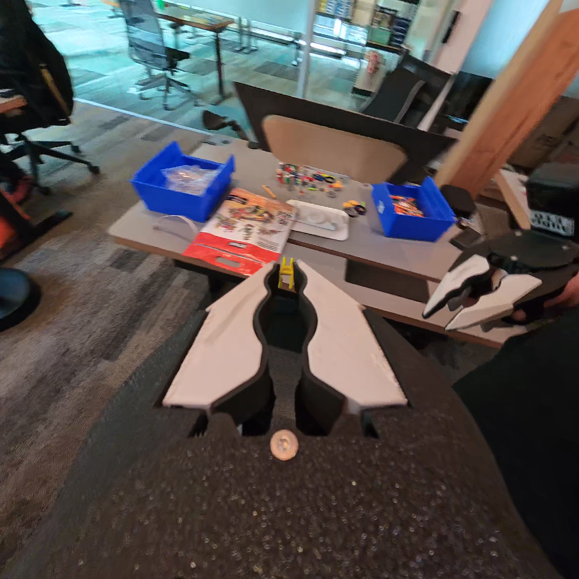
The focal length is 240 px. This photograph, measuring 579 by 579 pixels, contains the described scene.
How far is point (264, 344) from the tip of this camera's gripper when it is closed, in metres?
0.078

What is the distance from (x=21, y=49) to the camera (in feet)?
4.466

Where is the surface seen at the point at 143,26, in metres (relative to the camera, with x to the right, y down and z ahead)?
(-1.476, -2.666, 2.459)

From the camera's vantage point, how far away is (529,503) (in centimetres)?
17.6

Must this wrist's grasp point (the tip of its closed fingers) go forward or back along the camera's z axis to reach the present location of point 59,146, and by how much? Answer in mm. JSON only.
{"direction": "forward", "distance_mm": 1806}

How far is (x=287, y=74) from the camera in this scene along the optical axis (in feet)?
14.774

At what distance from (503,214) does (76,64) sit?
546.4cm

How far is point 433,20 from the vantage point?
1815mm

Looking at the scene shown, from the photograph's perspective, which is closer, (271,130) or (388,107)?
(271,130)

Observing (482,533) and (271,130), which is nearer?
(482,533)

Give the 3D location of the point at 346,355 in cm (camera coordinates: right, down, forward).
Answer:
(1.8, 2.1, 7.6)

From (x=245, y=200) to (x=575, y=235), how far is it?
781mm

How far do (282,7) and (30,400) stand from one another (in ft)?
9.533

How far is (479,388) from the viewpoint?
25.9 centimetres

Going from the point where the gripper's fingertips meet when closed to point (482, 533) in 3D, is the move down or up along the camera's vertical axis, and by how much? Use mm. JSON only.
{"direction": "down", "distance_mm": 56}

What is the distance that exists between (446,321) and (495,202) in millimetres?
2755

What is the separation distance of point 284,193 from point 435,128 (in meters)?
2.963

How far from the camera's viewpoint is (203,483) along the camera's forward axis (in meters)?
0.046

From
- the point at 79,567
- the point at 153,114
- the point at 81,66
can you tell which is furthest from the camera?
the point at 81,66

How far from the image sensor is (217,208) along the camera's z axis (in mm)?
826

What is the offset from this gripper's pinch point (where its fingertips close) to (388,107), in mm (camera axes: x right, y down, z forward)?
(544, -983, 1182)

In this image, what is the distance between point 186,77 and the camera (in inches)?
141.56

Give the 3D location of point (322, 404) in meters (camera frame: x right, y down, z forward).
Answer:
(0.010, 0.034, 0.071)

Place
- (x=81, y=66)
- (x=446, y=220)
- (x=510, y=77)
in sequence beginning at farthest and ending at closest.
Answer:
(x=81, y=66)
(x=510, y=77)
(x=446, y=220)

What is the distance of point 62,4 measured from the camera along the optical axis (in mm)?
4327

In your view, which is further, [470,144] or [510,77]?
[470,144]

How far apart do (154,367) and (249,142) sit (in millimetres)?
1269
